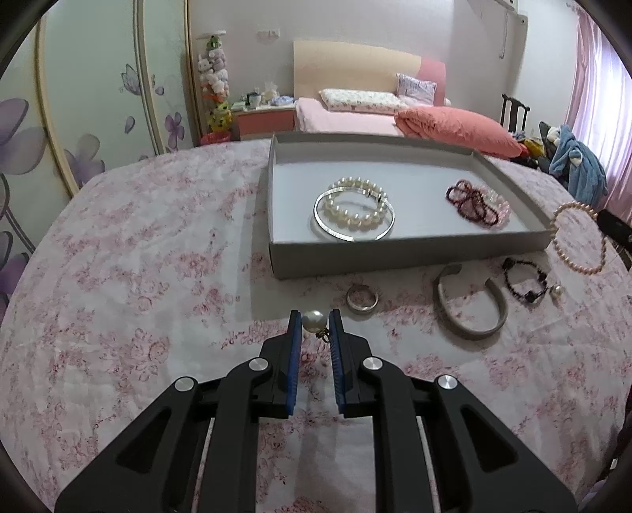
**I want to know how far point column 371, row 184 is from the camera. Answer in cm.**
Point column 371, row 184 sits about 24.9 centimeters away.

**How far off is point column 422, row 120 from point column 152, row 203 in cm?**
Estimated: 136.1 centimeters.

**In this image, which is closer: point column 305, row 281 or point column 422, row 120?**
Going with point column 305, row 281.

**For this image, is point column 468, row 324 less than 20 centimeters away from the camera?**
yes

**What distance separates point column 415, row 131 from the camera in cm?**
It's about 122.5 centimeters away.

